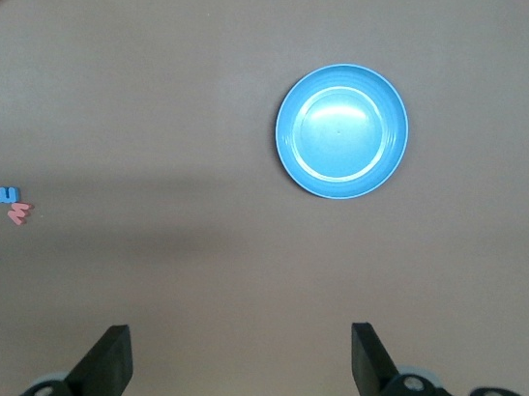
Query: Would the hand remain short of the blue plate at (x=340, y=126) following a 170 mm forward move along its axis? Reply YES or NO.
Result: YES
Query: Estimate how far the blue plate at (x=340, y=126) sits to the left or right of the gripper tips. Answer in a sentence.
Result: The lateral move that lines the hand up with the blue plate at (x=340, y=126) is 4.9 in to the right.
